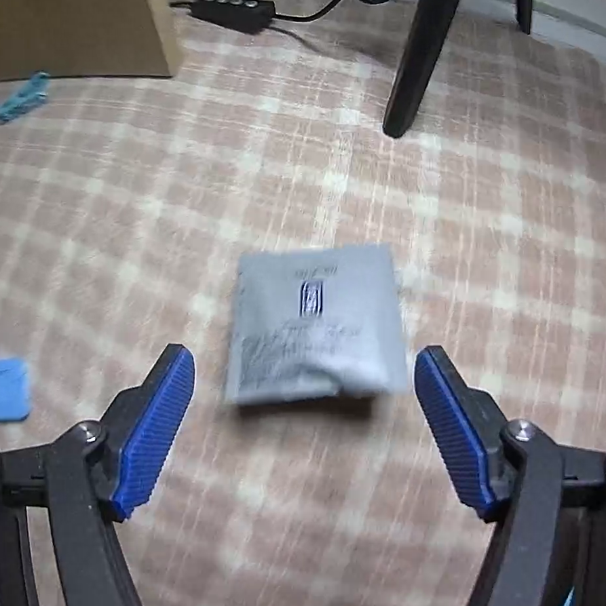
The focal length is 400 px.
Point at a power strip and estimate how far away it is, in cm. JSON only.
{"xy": [237, 8], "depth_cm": 25.3}
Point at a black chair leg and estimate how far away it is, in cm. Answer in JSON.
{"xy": [427, 25], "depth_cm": 16.7}
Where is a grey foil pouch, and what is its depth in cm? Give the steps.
Position in the image: (316, 326)
Opposite edges: (229, 331), (401, 317)
Size in the image = √((401 − 229)² + (331 − 317)²) = 173 px
True size ≈ 7.7 cm
Depth = focal length × true size ÷ size in the image = 400 × 7.7 ÷ 173 = 17.8 cm
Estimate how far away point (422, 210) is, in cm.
20.3
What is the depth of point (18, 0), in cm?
19.9
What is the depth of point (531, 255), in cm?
18.9
